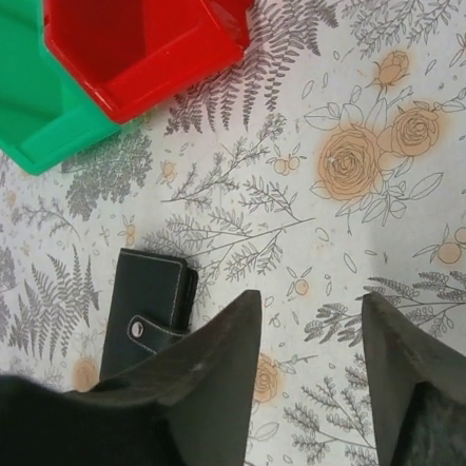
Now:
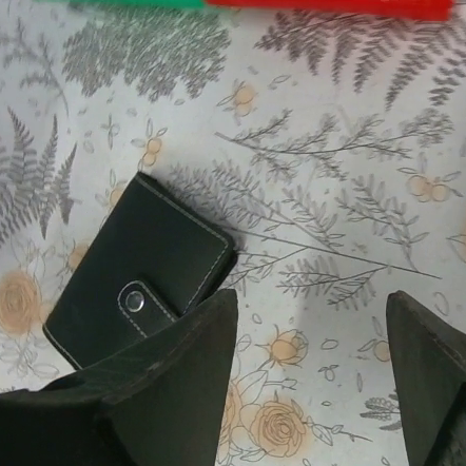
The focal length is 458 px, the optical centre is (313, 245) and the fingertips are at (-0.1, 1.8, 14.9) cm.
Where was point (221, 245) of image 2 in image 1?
[178, 266]
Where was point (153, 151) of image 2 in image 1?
[131, 233]
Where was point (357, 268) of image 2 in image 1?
[266, 239]
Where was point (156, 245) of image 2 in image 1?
[142, 288]
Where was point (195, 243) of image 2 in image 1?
[165, 274]
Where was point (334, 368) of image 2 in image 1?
[277, 316]
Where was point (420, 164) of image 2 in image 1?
[276, 152]
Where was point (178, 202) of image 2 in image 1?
[150, 254]
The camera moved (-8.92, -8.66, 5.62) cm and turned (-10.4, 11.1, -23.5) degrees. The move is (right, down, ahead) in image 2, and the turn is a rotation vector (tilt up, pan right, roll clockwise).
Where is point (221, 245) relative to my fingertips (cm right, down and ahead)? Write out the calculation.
Same point in image 1: (178, 266)
Lens distortion: small
With the camera's turn undone = (178, 266) rotated by (10.4, -11.1, 23.5) degrees = (94, 102)
Shift in y = 102 - 245 = -143 px
Pixels from centre = 102 - 245 = -143 px
Depth = (focal length * move down - pixels from centre * move ahead) / shift = (458 * (-8.66) - (-143) * 5.62) / (-143) = (-3966.28 - (-803.66)) / (-143) = -3162.62 / (-143) = 22.1 cm
Right of the camera = (x - centre x) * depth / focal length = (221 - 313) * 22.1 / 458 = -4.4 cm
Down from the camera = (y - centre y) * depth / focal length = (245 - 245) * 22.1 / 458 = 0.0 cm
From the fingertips = (right, down, depth) - fingertips = (-4.4, 0.0, 22.1) - (-0.1, 1.8, 14.9) = (-4.3, -1.8, 7.2) cm
Between the fingers? no
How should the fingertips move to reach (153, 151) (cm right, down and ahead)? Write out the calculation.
Same point in image 1: (131, 233)
Lens distortion: small
With the camera's turn undone = (131, 233) rotated by (10.4, -11.1, 23.5) degrees = (53, 42)
Shift in y = 42 - 151 = -109 px
Pixels from centre = 42 - 245 = -203 px
Depth = (focal length * move down - pixels from centre * move ahead) / shift = (458 * (-8.66) - (-203) * 5.62) / (-109) = (-3966.28 - (-1140.86)) / (-109) = -2825.42 / (-109) = 25.9 cm
Right of the camera = (x - centre x) * depth / focal length = (153 - 313) * 25.9 / 458 = -9.0 cm
Down from the camera = (y - centre y) * depth / focal length = (151 - 245) * 25.9 / 458 = -5.3 cm
From the fingertips = (right, down, depth) - fingertips = (-9.0, -5.3, 25.9) - (-0.1, 1.8, 14.9) = (-8.9, -7.1, 11.0) cm
Between the fingers? no
